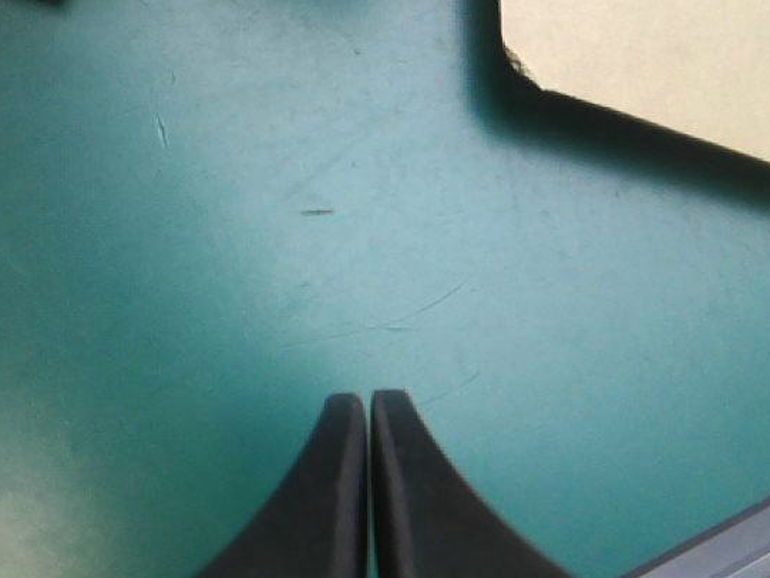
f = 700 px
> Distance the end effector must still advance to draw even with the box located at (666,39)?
Roughly 13 cm
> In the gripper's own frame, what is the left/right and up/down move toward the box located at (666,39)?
Right: 10 cm and up: 6 cm
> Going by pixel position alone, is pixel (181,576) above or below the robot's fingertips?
Below
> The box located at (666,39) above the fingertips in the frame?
Yes
